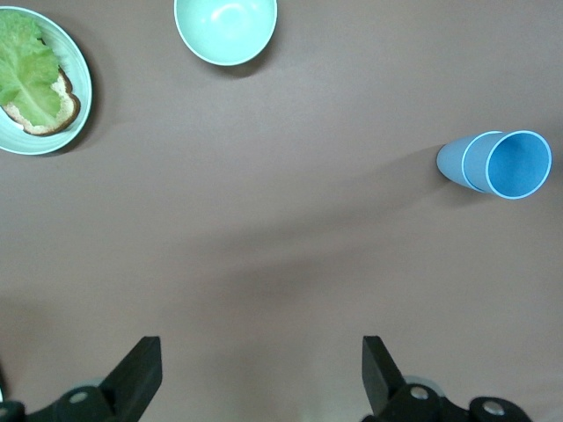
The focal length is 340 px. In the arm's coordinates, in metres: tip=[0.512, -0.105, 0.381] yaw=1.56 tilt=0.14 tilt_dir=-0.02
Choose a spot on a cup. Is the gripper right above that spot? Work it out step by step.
Cup: pixel (507, 164)
Going straight down, the gripper lands at: (277, 199)
Offset right in the image ≈ 0.308 m
Offset up in the image ≈ 0.057 m
Image right, in the arm's axes = (cos(yaw), sin(yaw)) = (cos(1.56), sin(1.56)) = (0.011, 1.000)
Image up, in the arm's axes = (-sin(yaw), cos(yaw)) = (-1.000, 0.011)
Move = offset right × image right + offset up × image up = 0.308 × (0.011, 1.000) + 0.057 × (-1.000, 0.011) = (-0.054, 0.309) m
Target = tip + move = (0.512, -0.105) + (-0.054, 0.309) = (0.458, 0.204) m
Distance to move = √((-0.054)² + 0.309²) = 0.314 m
Lined up (within 0.02 m)? 0.314 ≥ 0.02, so no
